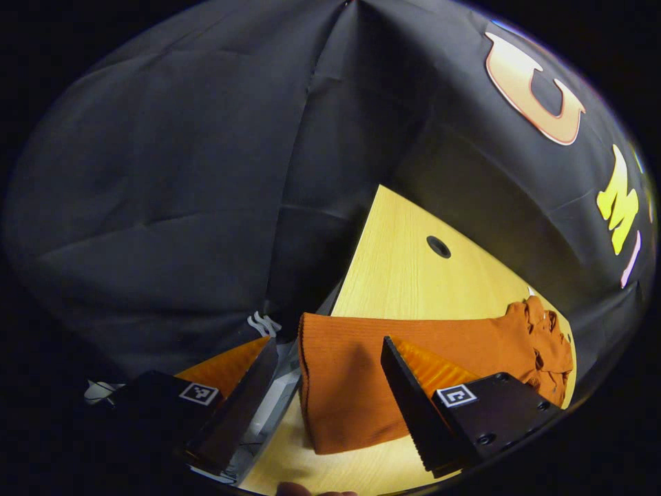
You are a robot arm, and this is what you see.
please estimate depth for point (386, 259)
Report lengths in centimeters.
about 26.5 cm

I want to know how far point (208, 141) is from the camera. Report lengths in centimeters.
about 24.8 cm

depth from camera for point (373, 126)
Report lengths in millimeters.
about 357 mm

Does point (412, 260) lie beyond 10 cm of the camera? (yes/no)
yes

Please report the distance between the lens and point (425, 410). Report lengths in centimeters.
about 6.0 cm

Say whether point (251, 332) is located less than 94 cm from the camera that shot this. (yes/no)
yes

